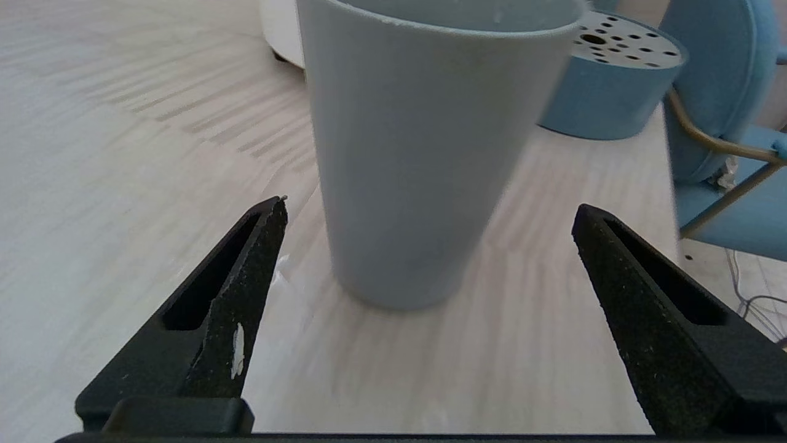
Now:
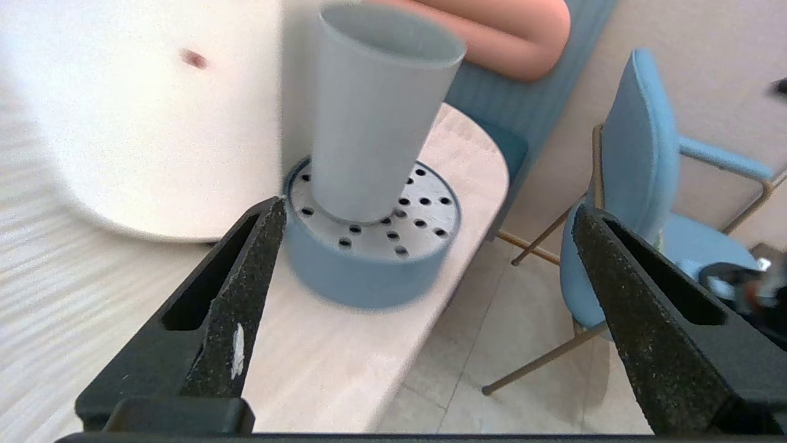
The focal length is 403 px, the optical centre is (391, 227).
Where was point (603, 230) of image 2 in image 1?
on the gripper
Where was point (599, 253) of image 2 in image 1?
on the gripper
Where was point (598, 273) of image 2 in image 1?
on the gripper
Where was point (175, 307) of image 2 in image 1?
on the gripper
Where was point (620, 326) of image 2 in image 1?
on the gripper
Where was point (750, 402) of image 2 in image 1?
on the gripper
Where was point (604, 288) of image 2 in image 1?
on the gripper
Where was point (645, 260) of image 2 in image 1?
on the gripper
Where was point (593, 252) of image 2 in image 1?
on the gripper
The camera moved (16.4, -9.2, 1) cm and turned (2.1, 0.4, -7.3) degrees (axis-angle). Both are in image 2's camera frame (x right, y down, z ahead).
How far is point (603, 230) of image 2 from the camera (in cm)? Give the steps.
Match in image 1: it moves with the camera, so can't triangulate
Depth by eye ≈ 11.0 cm
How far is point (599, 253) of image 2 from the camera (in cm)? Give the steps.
Match in image 1: it moves with the camera, so can't triangulate
Depth by eye ≈ 11.1 cm
